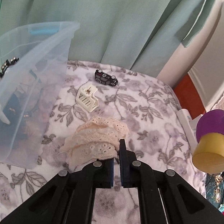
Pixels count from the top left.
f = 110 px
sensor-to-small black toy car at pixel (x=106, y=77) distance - 28.8 cm
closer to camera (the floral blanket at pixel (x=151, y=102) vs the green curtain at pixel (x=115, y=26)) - the green curtain
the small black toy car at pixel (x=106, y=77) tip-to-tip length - 7.1 cm
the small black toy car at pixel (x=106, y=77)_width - 3.2 cm
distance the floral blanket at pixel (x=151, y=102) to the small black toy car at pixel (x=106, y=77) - 15.1 cm
